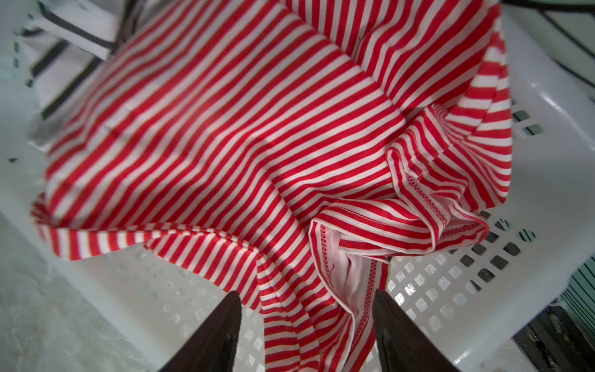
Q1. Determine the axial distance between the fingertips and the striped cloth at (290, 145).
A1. approximately 8.9 cm

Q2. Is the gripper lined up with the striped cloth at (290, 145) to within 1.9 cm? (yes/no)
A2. no

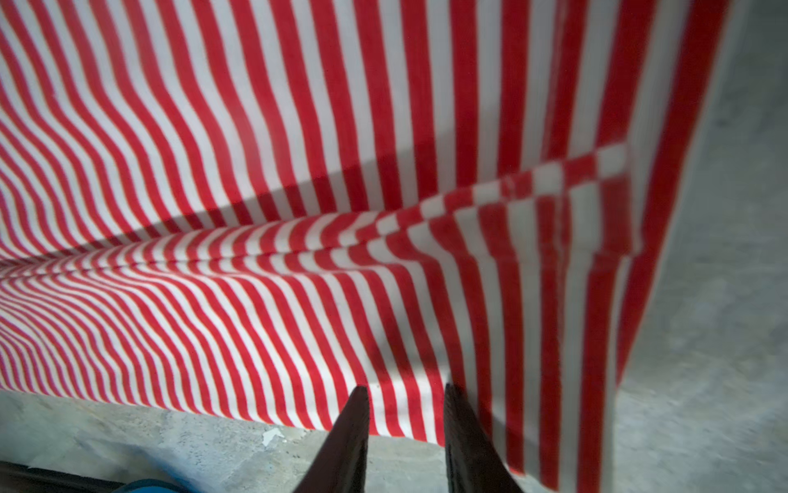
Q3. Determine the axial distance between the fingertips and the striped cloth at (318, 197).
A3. approximately 1.8 cm

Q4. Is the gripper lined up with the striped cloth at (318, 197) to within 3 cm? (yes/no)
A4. no

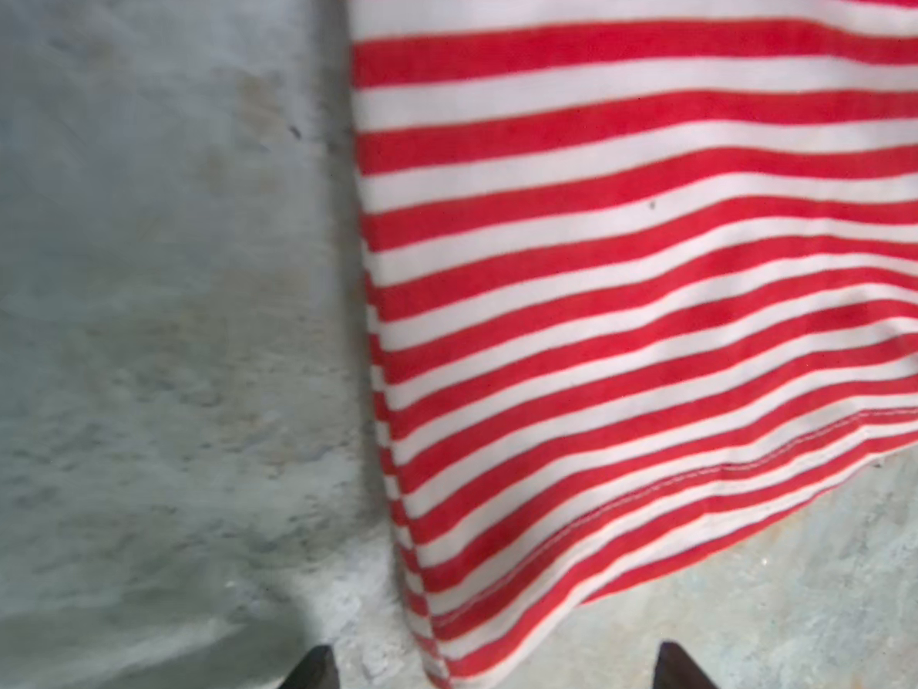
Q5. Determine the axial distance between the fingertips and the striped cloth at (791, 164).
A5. approximately 4.1 cm

